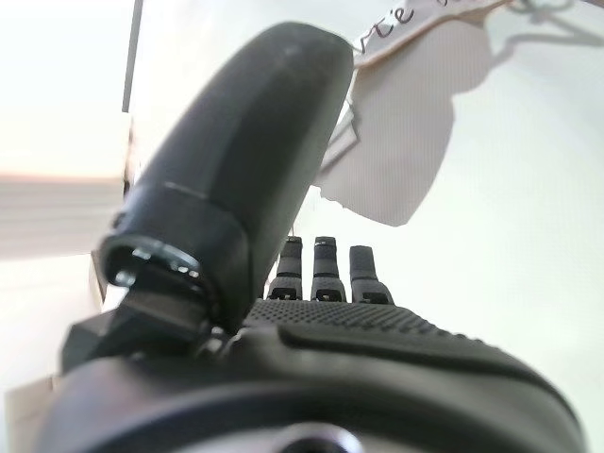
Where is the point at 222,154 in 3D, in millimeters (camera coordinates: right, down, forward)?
(-10, -13, 53)

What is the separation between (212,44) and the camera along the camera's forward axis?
1.819 feet

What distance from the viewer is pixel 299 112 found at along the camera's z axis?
0.07m

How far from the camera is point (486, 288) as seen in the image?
220mm

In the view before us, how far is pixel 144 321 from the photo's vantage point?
0.156 ft

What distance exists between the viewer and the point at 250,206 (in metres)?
0.06

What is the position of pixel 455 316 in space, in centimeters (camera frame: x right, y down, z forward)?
(14.4, 7.6, 23.4)

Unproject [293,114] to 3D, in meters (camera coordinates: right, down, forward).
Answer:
(0.004, -0.025, 0.065)

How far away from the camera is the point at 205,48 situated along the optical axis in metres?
0.58

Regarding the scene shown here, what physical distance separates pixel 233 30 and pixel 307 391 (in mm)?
591

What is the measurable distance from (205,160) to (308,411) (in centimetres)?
4.4

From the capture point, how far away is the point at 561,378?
0.19 meters

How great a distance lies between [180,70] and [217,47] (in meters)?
0.16

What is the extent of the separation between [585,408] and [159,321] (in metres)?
0.28

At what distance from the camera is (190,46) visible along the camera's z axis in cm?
62.3

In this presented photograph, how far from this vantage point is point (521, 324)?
20.5 cm

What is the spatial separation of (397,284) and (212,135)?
257 mm
